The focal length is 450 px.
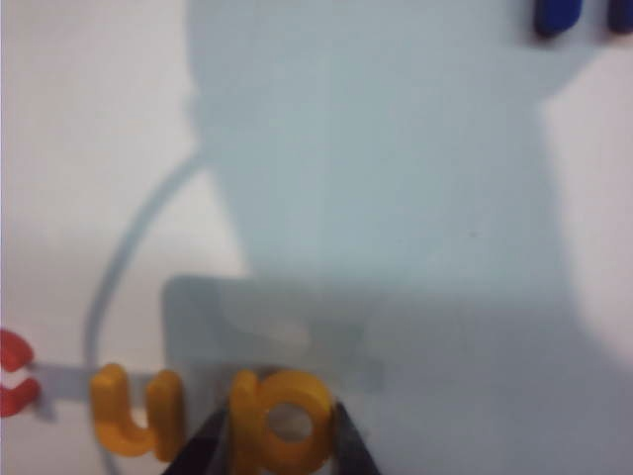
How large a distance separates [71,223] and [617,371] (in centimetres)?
13.0

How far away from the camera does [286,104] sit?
0.312ft

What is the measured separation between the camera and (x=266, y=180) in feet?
0.327

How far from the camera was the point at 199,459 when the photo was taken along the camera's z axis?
0.078 metres

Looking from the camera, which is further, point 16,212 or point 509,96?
point 16,212

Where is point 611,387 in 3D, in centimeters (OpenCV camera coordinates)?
(6.5, 3.4, 10.1)

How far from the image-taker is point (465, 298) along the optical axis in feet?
0.330

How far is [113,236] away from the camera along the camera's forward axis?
0.355ft

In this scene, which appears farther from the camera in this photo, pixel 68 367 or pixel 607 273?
pixel 68 367

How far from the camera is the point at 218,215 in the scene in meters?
0.103

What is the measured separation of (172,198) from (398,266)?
2.12 inches

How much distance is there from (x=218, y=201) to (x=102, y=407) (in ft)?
0.208

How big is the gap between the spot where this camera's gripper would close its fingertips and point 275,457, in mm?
11

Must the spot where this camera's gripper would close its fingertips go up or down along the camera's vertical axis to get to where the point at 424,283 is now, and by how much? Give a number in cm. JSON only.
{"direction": "up", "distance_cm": 2.7}

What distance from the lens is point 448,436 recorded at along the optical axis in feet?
0.361

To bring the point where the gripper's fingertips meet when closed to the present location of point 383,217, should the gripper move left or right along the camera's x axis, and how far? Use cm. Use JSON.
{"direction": "right", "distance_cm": 2.2}

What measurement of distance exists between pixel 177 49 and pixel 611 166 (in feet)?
0.301

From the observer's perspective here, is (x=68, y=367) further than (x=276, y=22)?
Yes

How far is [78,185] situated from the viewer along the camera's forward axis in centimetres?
10.6

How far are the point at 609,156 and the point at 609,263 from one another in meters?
0.022

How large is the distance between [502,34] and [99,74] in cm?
8.4

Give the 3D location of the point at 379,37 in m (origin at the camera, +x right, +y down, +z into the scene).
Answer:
(0.011, -0.039, 0.090)

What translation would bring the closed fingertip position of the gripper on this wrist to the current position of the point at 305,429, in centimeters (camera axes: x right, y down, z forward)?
(0.5, 0.7, 0.8)

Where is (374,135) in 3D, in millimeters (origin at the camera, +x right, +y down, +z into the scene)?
(11, -21, 94)

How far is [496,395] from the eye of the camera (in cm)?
10.6
